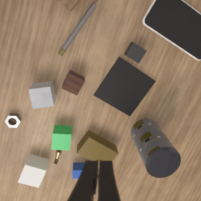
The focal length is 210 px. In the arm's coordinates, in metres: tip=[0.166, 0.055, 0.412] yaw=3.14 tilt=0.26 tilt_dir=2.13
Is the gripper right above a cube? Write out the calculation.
Cube: at (42, 95)
Spot straight below the gripper: (84, 62)
Error right in the image ≈ -0.080 m
Error up in the image ≈ -0.051 m
Image right, in the arm's axes = (cos(yaw), sin(yaw)) = (cos(3.14), sin(3.14)) = (-1.000, 0.002)
Image up, in the arm's axes = (-sin(yaw), cos(yaw)) = (-0.002, -1.000)
Move = error right × image right + error up × image up = -0.080 × (-1.000, 0.002) + (-0.051) × (-0.002, -1.000) = (0.080, 0.051) m
Goal = tip + move = (0.166, 0.055) + (0.080, 0.051) = (0.246, 0.106) m
Length of the move = √(0.080² + 0.051²) = 0.095 m
Lined up (within 0.02 m)? 0.095 ≥ 0.02, so no
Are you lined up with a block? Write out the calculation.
Block: at (73, 82)
Spot straight below the gripper: (84, 62)
Error right in the image ≈ -0.022 m
Error up in the image ≈ -0.031 m
Image right, in the arm's axes = (cos(yaw), sin(yaw)) = (cos(3.14), sin(3.14)) = (-1.000, 0.002)
Image up, in the arm's axes = (-sin(yaw), cos(yaw)) = (-0.002, -1.000)
Move = error right × image right + error up × image up = -0.022 × (-1.000, 0.002) + (-0.031) × (-0.002, -1.000) = (0.022, 0.031) m
Goal = tip + move = (0.166, 0.055) + (0.022, 0.031) = (0.188, 0.086) m
Length of the move = √(0.022² + 0.031²) = 0.038 m
Lined up (within 0.02 m)? 0.038 ≥ 0.02, so no
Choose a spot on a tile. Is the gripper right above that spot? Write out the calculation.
Tile: at (124, 87)
Spot straight below the gripper: (84, 62)
Error right in the image ≈ 0.081 m
Error up in the image ≈ -0.052 m
Image right, in the arm's axes = (cos(yaw), sin(yaw)) = (cos(3.14), sin(3.14)) = (-1.000, 0.002)
Image up, in the arm's axes = (-sin(yaw), cos(yaw)) = (-0.002, -1.000)
Move = error right × image right + error up × image up = 0.081 × (-1.000, 0.002) + (-0.052) × (-0.002, -1.000) = (-0.081, 0.052) m
Goal = tip + move = (0.166, 0.055) + (-0.081, 0.052) = (0.085, 0.107) m
Length of the move = √((-0.081)² + 0.052²) = 0.096 m
Lined up (within 0.02 m)? 0.096 ≥ 0.02, so no
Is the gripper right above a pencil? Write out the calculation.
Pencil: at (78, 27)
Spot straight below the gripper: (84, 62)
Error right in the image ≈ -0.009 m
Error up in the image ≈ 0.068 m
Image right, in the arm's axes = (cos(yaw), sin(yaw)) = (cos(3.14), sin(3.14)) = (-1.000, 0.002)
Image up, in the arm's axes = (-sin(yaw), cos(yaw)) = (-0.002, -1.000)
Move = error right × image right + error up × image up = -0.009 × (-1.000, 0.002) + 0.068 × (-0.002, -1.000) = (0.009, -0.068) m
Goal = tip + move = (0.166, 0.055) + (0.009, -0.068) = (0.175, -0.013) m
Length of the move = √(0.009² + (-0.068)²) = 0.069 m
Lined up (within 0.02 m)? 0.069 ≥ 0.02, so no
